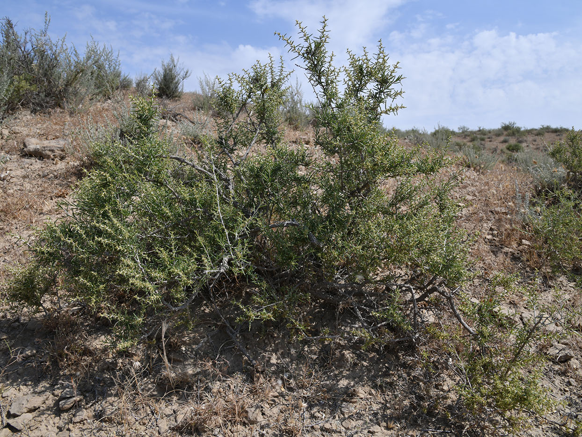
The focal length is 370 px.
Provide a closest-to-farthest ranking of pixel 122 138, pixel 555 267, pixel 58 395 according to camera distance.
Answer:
pixel 58 395, pixel 555 267, pixel 122 138

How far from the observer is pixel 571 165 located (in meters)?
5.70

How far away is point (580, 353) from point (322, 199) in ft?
8.96

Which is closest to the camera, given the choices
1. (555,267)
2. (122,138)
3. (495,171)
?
(555,267)

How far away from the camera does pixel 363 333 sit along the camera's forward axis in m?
2.82

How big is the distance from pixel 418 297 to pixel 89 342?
270cm

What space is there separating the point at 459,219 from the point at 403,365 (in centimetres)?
250

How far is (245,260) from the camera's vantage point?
251 centimetres

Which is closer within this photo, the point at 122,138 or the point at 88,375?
the point at 88,375

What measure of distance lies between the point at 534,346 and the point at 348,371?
176 cm

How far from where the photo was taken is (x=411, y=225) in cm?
262

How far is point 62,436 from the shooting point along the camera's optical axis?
2410 mm

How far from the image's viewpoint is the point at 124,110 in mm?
5668

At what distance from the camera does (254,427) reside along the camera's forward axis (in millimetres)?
2538

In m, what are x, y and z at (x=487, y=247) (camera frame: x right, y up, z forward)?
(2.36, -0.34, 4.48)

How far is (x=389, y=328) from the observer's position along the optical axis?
3.13 metres

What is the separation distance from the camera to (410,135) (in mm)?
9483

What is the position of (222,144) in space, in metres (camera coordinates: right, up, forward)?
(-0.64, 0.69, 3.42)

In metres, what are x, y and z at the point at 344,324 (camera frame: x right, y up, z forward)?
(0.45, -0.90, 3.14)

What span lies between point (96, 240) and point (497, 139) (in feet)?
63.3

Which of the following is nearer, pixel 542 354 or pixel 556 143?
pixel 542 354

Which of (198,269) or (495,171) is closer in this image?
(198,269)

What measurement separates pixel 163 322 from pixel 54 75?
6.32m
